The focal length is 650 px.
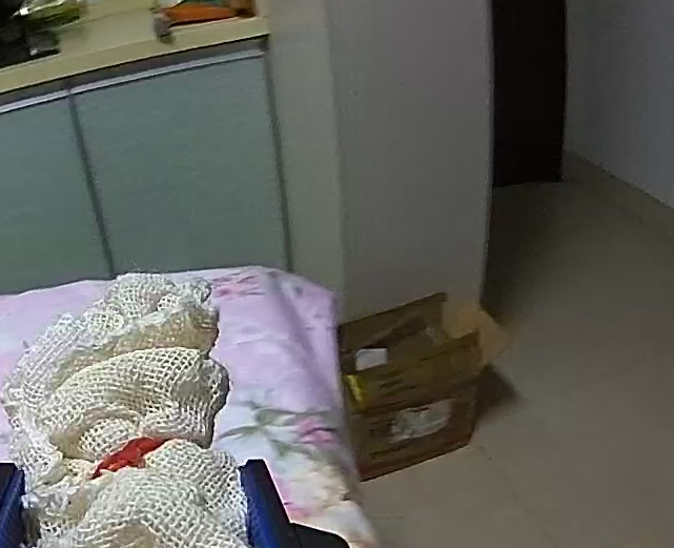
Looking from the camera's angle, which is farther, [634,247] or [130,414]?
[634,247]

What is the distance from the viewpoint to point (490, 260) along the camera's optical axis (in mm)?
1910

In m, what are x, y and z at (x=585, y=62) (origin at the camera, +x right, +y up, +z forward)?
(0.969, 0.768, 2.206)

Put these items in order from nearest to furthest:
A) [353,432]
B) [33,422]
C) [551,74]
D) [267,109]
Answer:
[33,422], [353,432], [267,109], [551,74]

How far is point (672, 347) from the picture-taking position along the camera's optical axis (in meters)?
1.536

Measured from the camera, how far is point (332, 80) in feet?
3.253

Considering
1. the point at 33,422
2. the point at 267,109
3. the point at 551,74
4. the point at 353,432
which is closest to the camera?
the point at 33,422

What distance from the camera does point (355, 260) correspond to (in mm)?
1167

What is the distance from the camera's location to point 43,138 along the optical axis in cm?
108.5

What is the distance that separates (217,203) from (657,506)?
42.80 inches

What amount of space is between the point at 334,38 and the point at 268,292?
1.939ft

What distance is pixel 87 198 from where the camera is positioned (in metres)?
1.174

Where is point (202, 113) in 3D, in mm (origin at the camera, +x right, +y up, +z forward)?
(-246, 310, 1198)

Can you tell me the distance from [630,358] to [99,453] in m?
1.623

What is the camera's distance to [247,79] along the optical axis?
1.205 metres

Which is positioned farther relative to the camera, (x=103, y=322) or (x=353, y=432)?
(x=353, y=432)

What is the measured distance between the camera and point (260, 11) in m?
1.158

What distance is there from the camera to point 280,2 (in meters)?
1.069

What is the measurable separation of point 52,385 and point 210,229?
1.229 m

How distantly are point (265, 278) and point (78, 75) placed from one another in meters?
0.761

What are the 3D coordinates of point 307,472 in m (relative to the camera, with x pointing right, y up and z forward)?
(-0.013, -0.108, 0.345)

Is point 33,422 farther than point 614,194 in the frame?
No

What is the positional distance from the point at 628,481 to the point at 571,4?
1700mm
